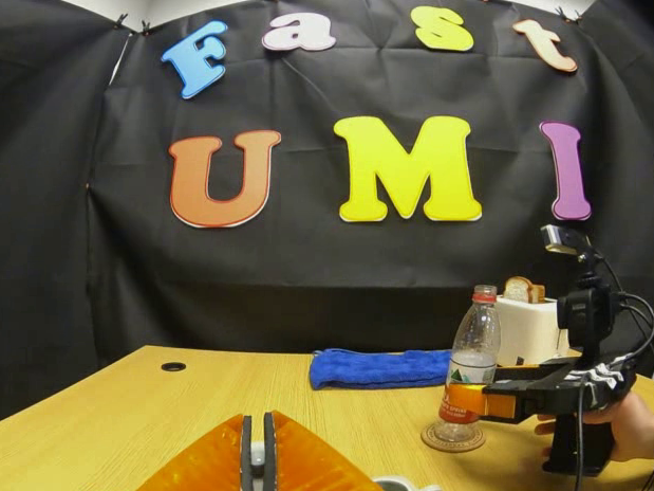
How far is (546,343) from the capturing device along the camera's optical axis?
1.636 feet

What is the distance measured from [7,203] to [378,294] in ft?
3.062

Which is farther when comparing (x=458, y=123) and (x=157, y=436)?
(x=458, y=123)

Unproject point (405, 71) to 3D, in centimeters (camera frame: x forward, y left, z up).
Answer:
(80.4, -23.9, 54.3)

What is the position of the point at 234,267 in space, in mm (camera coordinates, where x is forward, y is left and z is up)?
(766, 217, -56)

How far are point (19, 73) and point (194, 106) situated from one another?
573 mm

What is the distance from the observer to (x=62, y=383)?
0.612 m

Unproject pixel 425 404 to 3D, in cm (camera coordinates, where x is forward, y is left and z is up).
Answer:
(45.8, -16.5, -27.1)

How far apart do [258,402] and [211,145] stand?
728 mm

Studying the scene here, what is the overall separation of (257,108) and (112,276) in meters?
0.667

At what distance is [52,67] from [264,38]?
674 mm

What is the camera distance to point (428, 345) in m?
0.732

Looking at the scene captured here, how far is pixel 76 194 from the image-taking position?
0.743m

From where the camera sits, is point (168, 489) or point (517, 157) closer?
point (168, 489)

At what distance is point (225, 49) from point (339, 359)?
3.494 feet

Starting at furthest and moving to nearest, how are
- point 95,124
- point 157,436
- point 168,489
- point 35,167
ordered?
1. point 95,124
2. point 35,167
3. point 157,436
4. point 168,489

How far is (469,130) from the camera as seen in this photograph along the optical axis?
0.757m

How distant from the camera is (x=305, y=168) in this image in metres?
0.799

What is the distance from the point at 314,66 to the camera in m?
0.843

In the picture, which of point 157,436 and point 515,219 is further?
point 515,219

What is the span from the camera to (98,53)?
79.2cm

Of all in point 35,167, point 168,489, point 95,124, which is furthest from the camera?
point 95,124

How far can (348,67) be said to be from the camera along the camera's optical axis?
32.63 inches
